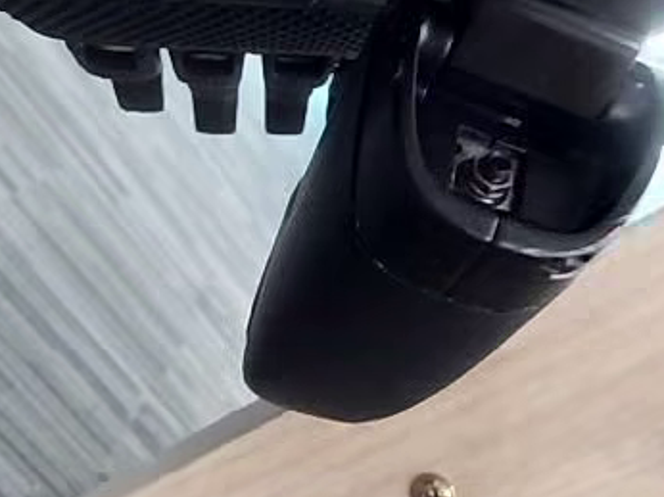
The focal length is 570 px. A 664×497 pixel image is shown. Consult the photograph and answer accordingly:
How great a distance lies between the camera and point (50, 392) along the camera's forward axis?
937 mm

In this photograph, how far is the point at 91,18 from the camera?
0.07 metres

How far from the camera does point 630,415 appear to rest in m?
0.10

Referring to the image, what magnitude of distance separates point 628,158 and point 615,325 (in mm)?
56

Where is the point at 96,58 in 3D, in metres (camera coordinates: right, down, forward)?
(-0.041, -0.033, 0.097)

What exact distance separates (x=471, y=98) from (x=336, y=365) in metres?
0.03

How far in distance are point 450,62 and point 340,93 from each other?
0.035ft

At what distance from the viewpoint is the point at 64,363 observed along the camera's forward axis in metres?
0.99

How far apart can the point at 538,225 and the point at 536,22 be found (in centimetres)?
1.7

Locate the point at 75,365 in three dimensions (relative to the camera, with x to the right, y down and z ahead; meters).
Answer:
(-0.458, 0.208, 1.015)

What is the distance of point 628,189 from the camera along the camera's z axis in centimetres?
4.8

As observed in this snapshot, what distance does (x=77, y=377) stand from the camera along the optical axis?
100.6 centimetres

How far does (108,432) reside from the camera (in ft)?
3.30

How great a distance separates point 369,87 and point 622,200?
0.075ft

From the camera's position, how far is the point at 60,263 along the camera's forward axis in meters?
1.11

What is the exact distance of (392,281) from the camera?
52 mm

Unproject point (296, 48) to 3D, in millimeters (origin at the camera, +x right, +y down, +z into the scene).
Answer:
(-5, -26, 74)

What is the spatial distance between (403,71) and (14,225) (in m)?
1.18
